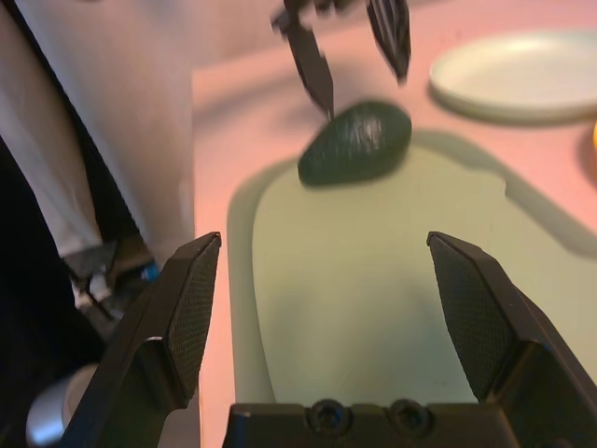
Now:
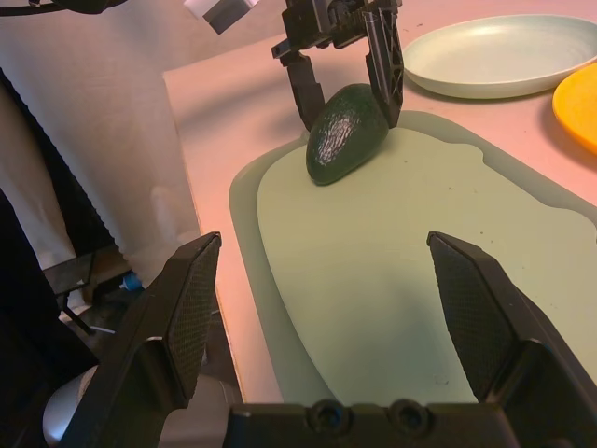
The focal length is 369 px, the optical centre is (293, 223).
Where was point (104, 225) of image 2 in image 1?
[130, 216]
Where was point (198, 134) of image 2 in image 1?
[214, 137]
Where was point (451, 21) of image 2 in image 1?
[494, 32]
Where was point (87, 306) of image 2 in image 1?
[108, 292]
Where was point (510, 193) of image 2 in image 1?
[530, 232]
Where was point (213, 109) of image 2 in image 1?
[233, 112]
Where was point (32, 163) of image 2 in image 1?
[68, 151]
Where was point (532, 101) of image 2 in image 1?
[571, 128]
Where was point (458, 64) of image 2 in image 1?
[494, 81]
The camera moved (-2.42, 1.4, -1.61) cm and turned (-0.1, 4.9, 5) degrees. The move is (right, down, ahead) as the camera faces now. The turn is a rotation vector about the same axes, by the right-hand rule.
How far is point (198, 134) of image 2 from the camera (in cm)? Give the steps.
Same point in image 1: (214, 137)
Lens distortion: small
Without the rotation = (214, 137) rotated by (0.1, -4.9, -5) degrees = (173, 143)
Shift in x = 173 - 198 = -25 px
Pixels from centre = 173 - 293 = -120 px
Depth = (focal length * move right - pixels from centre * move ahead) / shift = (369 * (-2.42) - (-120) * (-1.61)) / (-25) = (-892.98 - 193.2) / (-25) = -1086.18 / (-25) = 43.4 cm
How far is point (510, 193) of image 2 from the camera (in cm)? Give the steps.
Same point in image 1: (530, 232)
Lens distortion: small
Without the rotation = (530, 232) rotated by (0.1, -4.9, -5) degrees = (488, 213)
Shift in x = 488 - 510 = -22 px
Pixels from centre = 488 - 293 = 195 px
Depth = (focal length * move right - pixels from centre * move ahead) / shift = (369 * (-2.42) - 195 * (-1.61)) / (-22) = (-892.98 - (-313.95)) / (-22) = -579.03 / (-22) = 26.3 cm
